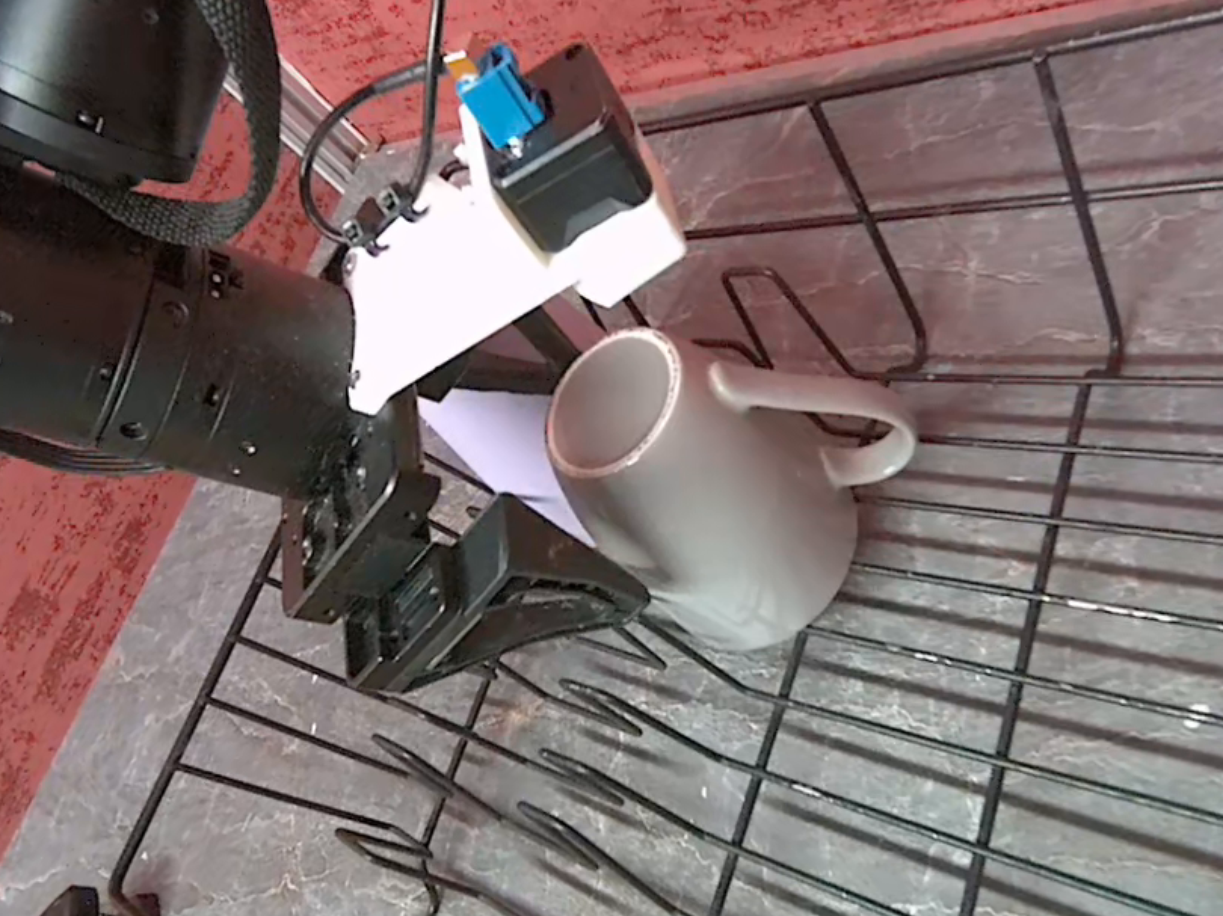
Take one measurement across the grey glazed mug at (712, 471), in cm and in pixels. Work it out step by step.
True size: about 11.9 cm
Opposite edges: (557, 387), (854, 549)
Apparent size = sqrt((854 - 557)^2 + (549 - 387)^2) = 338 px
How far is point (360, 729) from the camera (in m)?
0.523
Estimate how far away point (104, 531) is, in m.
0.770
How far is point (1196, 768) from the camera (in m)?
0.301
